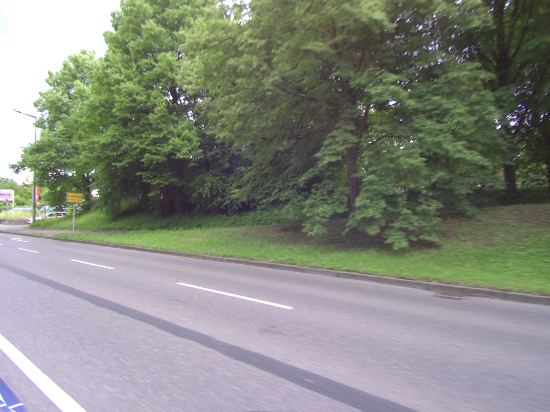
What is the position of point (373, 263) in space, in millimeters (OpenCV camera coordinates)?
(2433, 1396, 8604)

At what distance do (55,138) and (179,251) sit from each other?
2403 centimetres

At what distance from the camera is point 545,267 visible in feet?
25.7

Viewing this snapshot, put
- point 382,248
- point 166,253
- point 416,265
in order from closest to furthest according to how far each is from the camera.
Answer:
point 416,265 < point 382,248 < point 166,253

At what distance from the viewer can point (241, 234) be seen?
15.4m

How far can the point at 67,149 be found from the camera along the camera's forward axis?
3026 cm

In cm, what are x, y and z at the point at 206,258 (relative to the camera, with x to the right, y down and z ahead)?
(-229, 172, 1139)

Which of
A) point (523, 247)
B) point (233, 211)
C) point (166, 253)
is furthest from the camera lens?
point (233, 211)

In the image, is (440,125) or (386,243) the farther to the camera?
(386,243)

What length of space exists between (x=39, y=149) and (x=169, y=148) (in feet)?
56.6

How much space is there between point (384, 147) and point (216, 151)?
1257 cm

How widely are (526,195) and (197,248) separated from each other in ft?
52.8

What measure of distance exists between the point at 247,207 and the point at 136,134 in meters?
9.01

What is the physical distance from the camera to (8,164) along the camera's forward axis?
2939 cm

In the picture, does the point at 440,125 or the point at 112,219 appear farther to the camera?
the point at 112,219

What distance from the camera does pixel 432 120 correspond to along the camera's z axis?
971 cm

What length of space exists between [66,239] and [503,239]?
20694mm

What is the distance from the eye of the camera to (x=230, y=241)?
1412 centimetres

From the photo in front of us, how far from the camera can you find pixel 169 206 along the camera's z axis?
2639 cm

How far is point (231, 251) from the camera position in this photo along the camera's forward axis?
37.0ft

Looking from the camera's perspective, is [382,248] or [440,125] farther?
[382,248]

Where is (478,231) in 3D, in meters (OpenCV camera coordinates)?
(6.15, 0.77, 10.69)

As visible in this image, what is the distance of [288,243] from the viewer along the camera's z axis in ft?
42.5
